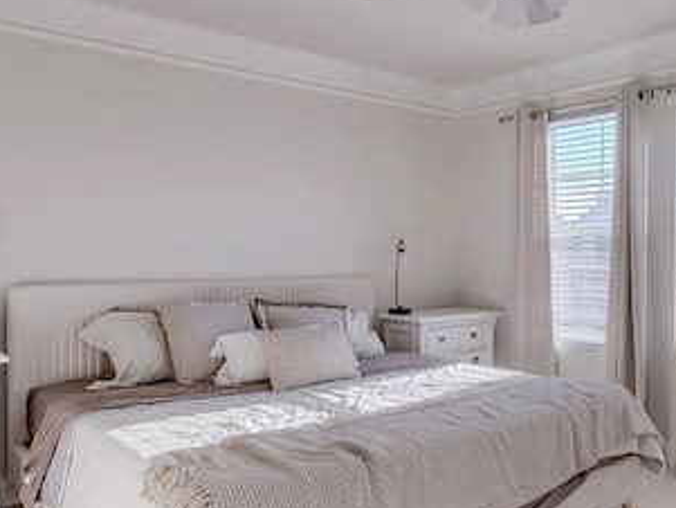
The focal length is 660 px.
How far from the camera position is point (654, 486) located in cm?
322

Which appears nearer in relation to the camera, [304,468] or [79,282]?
[304,468]

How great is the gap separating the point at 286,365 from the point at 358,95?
86.5 inches

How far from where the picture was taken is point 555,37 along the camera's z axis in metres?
3.69

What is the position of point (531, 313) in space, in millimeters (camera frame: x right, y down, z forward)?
(1331, 408, 4337)

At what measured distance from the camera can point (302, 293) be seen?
13.8ft

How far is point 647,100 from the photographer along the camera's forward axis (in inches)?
145

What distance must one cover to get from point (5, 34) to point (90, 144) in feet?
1.94

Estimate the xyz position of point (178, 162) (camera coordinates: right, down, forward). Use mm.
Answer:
(-851, -501, 3945)

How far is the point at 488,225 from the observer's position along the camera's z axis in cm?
478

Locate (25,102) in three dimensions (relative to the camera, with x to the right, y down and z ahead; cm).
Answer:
(-146, -72, 355)

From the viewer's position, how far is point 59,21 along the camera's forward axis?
11.8ft

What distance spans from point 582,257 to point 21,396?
319 centimetres

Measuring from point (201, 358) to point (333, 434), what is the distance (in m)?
1.24

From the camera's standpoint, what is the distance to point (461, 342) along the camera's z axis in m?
4.44

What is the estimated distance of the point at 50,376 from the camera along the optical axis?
345 centimetres

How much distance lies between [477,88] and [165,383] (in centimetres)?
304

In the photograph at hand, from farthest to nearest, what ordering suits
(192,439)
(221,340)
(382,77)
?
1. (382,77)
2. (221,340)
3. (192,439)

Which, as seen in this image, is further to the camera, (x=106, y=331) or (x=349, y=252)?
(x=349, y=252)

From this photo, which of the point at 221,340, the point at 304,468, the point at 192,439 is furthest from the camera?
the point at 221,340

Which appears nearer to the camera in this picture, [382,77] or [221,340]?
[221,340]

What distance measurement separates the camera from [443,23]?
358cm

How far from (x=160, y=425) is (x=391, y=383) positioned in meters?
1.06
